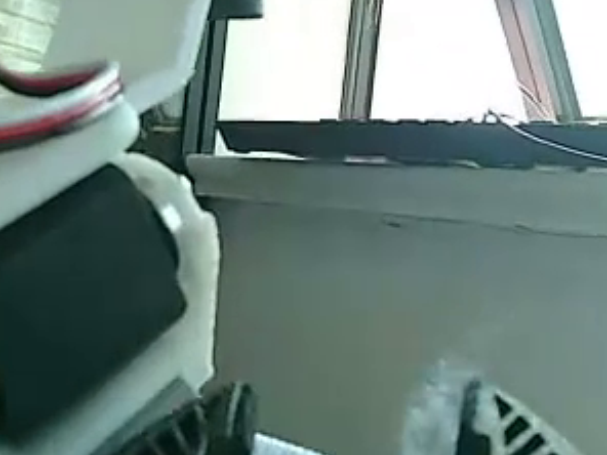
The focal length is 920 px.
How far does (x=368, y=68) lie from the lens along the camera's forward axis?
0.878 m

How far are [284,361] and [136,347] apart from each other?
0.566 metres

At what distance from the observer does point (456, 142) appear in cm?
52.6

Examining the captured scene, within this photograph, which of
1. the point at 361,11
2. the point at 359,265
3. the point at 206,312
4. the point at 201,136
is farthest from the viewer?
the point at 361,11

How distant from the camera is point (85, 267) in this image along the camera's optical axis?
11.9 cm

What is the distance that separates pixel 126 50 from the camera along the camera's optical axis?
0.478 feet

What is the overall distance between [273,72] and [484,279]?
33.1 centimetres

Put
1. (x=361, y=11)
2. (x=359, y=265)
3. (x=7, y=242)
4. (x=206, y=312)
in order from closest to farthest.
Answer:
(x=7, y=242)
(x=206, y=312)
(x=359, y=265)
(x=361, y=11)

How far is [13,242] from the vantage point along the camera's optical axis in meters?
0.114

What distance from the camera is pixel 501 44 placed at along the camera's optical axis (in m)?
1.013

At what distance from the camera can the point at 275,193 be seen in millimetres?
659

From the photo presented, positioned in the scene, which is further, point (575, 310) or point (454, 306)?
point (454, 306)

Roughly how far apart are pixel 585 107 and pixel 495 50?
12.6 cm

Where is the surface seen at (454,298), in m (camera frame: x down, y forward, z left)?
(0.044, 0.567, -0.093)

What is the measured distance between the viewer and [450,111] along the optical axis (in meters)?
0.962

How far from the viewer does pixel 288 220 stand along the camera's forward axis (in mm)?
685

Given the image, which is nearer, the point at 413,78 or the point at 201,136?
the point at 201,136

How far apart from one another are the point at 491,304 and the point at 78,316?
451mm

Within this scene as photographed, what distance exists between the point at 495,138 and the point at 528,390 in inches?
5.74

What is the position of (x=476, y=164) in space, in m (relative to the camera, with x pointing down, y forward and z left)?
(-0.035, 0.521, -0.098)

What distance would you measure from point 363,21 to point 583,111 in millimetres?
315

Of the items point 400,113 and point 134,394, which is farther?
point 400,113

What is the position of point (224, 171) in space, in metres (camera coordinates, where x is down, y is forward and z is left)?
(-0.043, 0.698, 0.059)
